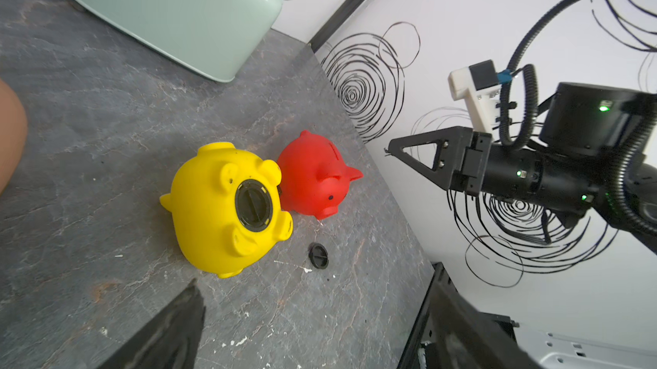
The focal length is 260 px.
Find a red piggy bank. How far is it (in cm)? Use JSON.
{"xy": [316, 174], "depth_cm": 34.8}
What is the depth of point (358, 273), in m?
0.443
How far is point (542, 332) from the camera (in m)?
0.358
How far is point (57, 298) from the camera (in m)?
0.189
